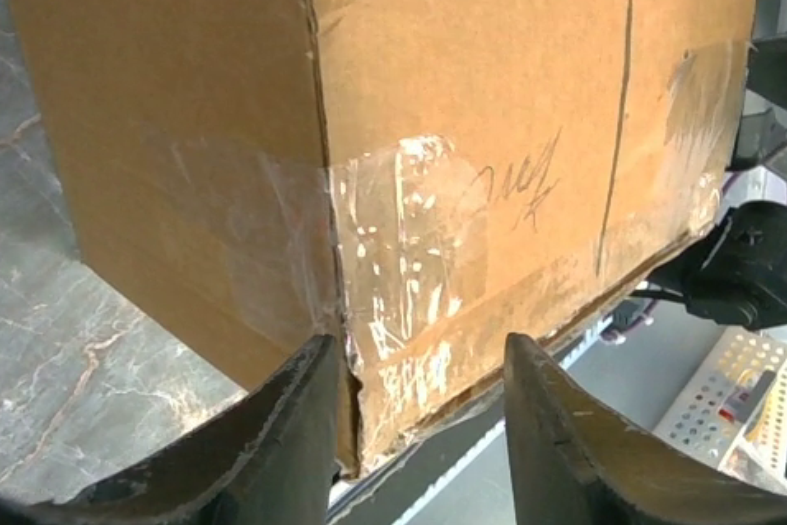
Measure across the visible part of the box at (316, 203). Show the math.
Physical size ≈ 23.8 cm
Endpoints: (72, 218), (720, 180)
Apparent size = √((720 - 72)² + (218 - 180)²) = 649 px
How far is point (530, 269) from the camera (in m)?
0.20
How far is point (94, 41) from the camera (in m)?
0.19
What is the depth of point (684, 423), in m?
0.78
